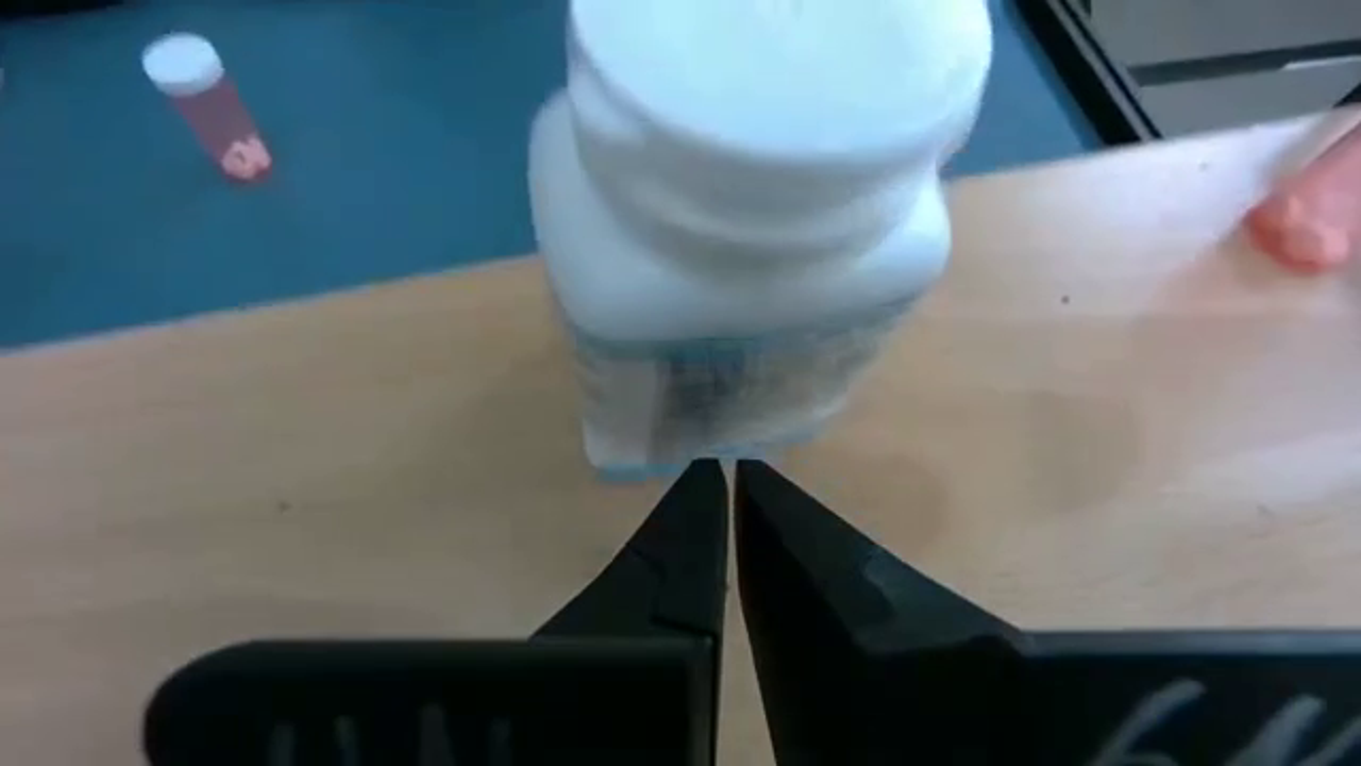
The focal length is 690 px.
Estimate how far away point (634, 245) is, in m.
0.07
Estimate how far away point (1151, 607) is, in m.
0.13
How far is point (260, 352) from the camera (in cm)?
13.3
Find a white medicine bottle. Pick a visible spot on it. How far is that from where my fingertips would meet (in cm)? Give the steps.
Where the fingertips would meet: at (745, 496), depth ≈ 10.9 cm
White medicine bottle: at (753, 126), depth ≈ 6.1 cm
Ahead = object depth - fingertip depth = 6.1 - 10.9 = -4.8 cm
Right of the fingertips ≈ -0.4 cm
Down from the fingertips ≈ -4.1 cm
Distance = √(ahead² + right² + down²) = √((-4.8)² + (-0.4)² + (-4.1)²) = 6.3 cm
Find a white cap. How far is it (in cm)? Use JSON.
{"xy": [181, 62], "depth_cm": 27.6}
